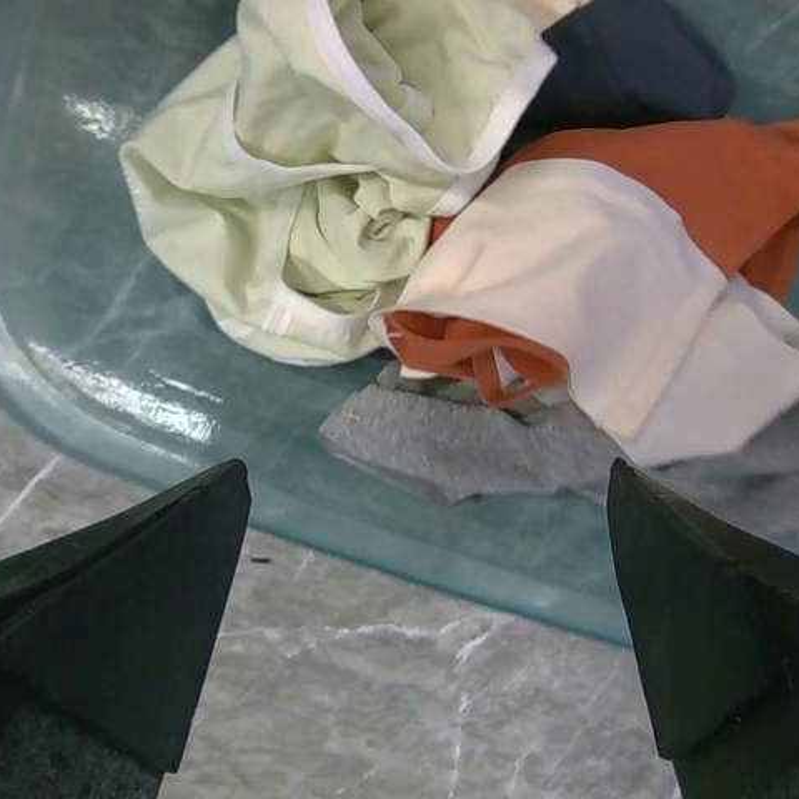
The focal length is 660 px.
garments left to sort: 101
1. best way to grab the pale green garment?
Pinch a raised fold and lift gently.
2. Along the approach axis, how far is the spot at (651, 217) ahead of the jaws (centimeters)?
around 10.4 cm
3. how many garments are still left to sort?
There are 101 garments left to sort.
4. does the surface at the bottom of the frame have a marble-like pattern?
Yes, grey with white veins.
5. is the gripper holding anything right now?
No, the jaws are open and not holding anything.
